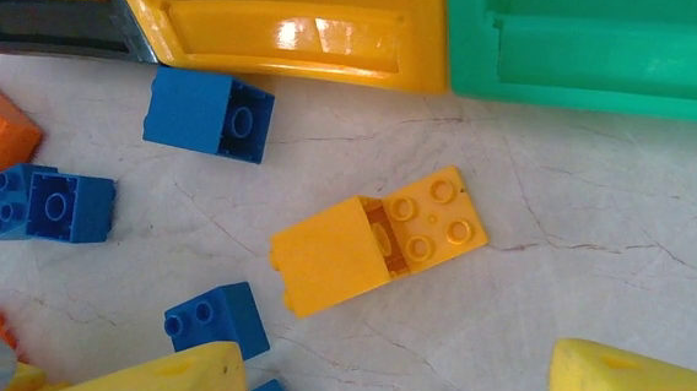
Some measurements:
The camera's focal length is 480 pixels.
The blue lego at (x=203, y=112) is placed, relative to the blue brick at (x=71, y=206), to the right in this shot.
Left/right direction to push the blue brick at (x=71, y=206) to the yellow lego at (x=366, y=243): right.
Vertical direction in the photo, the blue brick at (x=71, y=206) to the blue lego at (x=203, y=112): up.
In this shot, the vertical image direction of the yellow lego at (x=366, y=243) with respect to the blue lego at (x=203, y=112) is down.
